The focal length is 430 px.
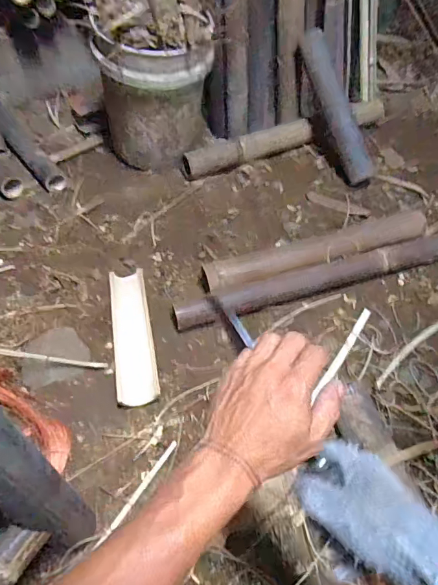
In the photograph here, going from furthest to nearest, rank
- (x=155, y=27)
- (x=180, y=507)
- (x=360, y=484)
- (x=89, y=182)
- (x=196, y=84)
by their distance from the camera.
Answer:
(x=89, y=182) > (x=196, y=84) > (x=155, y=27) > (x=360, y=484) > (x=180, y=507)

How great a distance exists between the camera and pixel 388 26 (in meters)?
1.650

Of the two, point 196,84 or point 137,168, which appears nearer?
point 196,84

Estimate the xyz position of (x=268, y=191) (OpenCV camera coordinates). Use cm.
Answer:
(14.3, -29.0, 123.4)

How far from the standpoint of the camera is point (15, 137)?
130.8cm

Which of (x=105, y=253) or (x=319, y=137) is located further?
(x=319, y=137)

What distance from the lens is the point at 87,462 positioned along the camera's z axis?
73.5cm

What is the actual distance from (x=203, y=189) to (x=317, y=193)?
12.77 inches

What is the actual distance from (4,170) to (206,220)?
600 mm

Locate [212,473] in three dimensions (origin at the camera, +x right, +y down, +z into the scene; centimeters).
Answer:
(-0.4, 13.0, 30.8)

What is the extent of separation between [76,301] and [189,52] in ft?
2.079

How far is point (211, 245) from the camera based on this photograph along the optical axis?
3.641 ft

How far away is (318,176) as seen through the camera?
4.134 ft

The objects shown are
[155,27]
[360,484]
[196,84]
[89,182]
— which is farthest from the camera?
[89,182]

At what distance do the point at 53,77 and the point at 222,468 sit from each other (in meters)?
1.523

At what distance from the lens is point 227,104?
4.259 feet

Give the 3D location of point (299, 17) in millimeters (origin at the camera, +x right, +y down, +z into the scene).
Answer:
(225, -771, 1203)

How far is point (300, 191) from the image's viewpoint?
1.239 m

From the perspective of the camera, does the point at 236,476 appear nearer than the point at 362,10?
Yes

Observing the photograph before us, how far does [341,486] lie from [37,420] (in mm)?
589

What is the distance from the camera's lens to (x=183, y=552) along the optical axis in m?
0.277

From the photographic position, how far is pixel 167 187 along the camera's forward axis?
48.12 inches

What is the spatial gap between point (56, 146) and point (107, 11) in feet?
1.499
